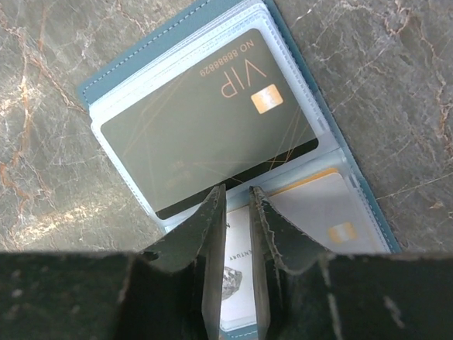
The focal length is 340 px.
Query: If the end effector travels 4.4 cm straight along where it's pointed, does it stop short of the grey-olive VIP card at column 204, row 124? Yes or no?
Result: no
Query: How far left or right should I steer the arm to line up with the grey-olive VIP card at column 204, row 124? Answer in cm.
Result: It comes to 1.4 cm left.
